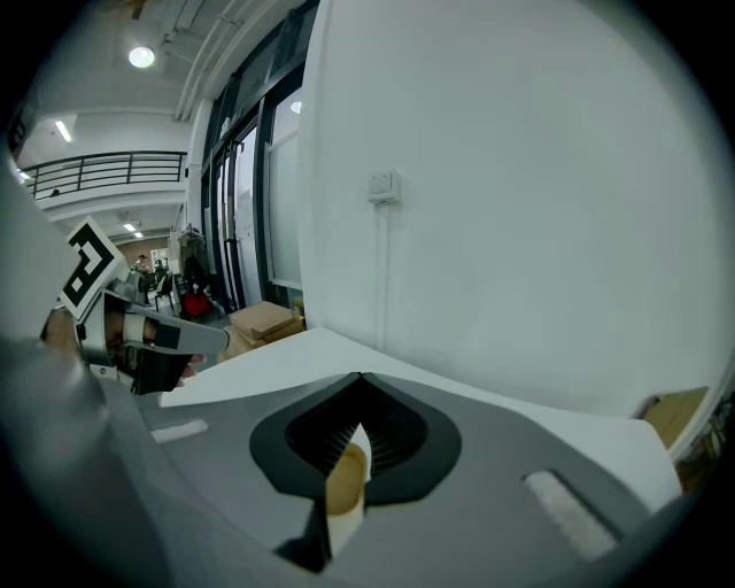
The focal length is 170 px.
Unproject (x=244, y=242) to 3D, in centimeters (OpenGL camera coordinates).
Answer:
(-129.5, 51.6, -162.0)

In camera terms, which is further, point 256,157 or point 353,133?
point 256,157

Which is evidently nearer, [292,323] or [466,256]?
[466,256]

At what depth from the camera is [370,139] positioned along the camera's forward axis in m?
0.43

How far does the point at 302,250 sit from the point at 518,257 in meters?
0.68

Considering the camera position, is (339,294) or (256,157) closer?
(339,294)

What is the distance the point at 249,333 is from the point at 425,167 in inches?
30.64

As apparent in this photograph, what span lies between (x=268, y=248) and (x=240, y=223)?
654 millimetres

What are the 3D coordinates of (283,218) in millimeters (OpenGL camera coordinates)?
(-639, 564, -1234)

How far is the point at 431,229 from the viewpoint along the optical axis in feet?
1.36

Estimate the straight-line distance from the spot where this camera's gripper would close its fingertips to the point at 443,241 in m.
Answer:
0.40

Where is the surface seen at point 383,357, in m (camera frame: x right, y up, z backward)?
(0.055, -0.205, -0.516)

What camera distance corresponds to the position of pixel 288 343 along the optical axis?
575mm

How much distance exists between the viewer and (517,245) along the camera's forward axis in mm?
313

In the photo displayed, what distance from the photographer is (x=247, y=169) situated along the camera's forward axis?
1.35m

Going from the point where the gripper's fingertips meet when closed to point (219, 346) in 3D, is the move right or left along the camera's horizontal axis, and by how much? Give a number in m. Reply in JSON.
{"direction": "left", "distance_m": 0.151}

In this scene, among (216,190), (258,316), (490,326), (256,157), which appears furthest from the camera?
(216,190)

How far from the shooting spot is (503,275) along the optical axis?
34.4cm

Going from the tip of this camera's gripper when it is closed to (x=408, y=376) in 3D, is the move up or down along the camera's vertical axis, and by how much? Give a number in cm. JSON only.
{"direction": "down", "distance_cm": 17.3}

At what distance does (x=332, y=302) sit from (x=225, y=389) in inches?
17.52

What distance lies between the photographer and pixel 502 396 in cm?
32.2

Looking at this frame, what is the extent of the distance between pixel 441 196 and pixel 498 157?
0.17 meters

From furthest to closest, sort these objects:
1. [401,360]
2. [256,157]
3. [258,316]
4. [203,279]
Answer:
[203,279], [256,157], [258,316], [401,360]

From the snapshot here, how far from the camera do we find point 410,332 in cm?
51.0

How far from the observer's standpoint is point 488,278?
365 millimetres

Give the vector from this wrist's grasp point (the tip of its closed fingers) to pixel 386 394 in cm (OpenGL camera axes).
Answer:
(1.8, -0.1, 2.4)

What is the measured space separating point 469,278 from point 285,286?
1.38 metres
